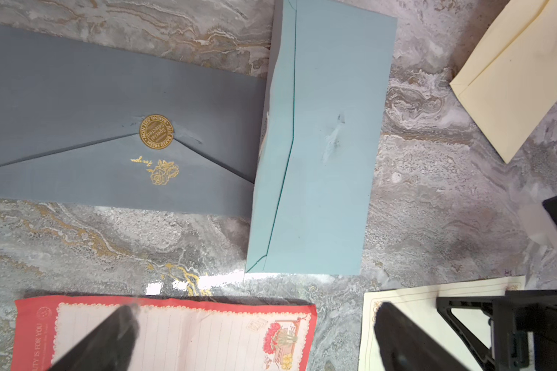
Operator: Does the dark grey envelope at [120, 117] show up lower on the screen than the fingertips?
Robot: no
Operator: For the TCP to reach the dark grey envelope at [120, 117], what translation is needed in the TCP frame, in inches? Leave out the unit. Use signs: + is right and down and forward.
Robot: [-4.0, -1.6, 4.8]
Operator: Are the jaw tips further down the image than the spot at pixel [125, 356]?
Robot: no
